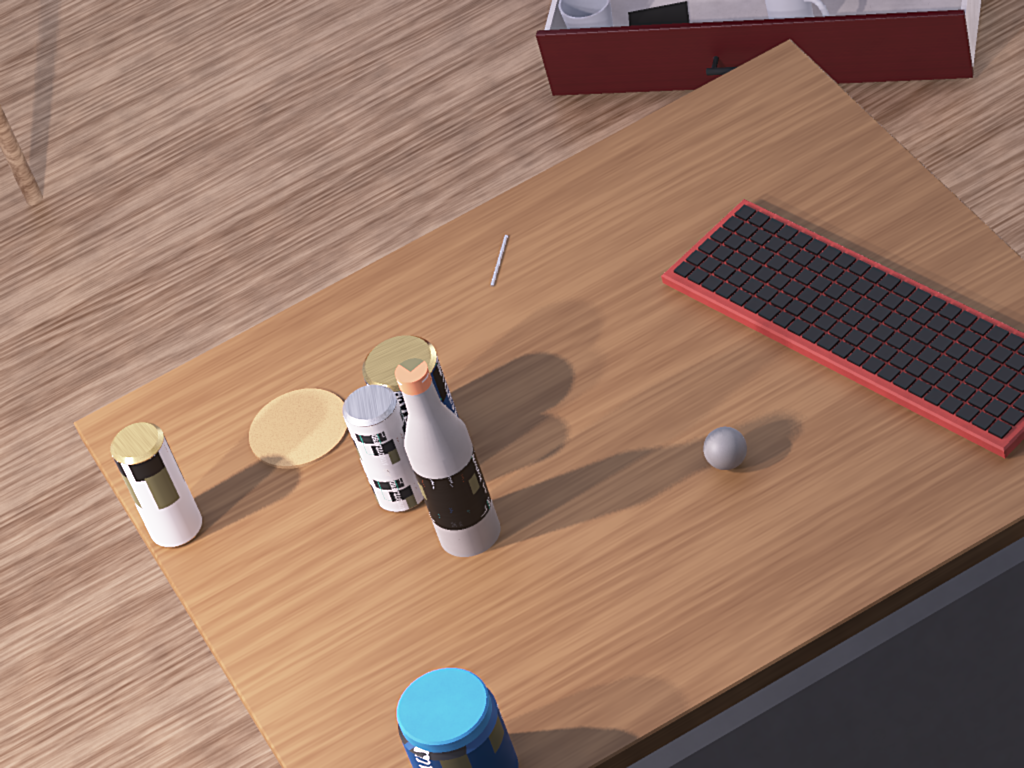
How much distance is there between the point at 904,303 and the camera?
2.865 meters

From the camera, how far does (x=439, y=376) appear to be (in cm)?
283.8

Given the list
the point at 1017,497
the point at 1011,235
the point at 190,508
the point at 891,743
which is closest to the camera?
the point at 891,743

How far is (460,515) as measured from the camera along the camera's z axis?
2.748 m

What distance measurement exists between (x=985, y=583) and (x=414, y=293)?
90.8cm

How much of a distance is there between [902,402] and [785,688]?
1.851ft

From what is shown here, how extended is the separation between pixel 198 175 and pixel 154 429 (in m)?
1.810

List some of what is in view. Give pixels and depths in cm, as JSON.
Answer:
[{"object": "bottle", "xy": [446, 466], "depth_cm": 269.9}, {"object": "coaster", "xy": [298, 428], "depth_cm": 295.2}]

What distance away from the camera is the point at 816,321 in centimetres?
287.5

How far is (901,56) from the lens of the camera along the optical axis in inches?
169.89

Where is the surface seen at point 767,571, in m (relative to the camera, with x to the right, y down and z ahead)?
(0.235, 0.172, 2.698)

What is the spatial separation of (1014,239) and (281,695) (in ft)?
5.623

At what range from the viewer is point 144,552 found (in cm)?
405.3

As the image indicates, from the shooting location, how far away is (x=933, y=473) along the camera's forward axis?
2733 mm

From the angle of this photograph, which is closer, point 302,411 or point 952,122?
point 302,411

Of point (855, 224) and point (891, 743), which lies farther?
point (855, 224)

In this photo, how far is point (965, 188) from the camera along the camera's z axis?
4180 millimetres

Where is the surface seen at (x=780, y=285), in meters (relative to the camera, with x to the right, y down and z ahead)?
(0.267, -0.098, 2.920)
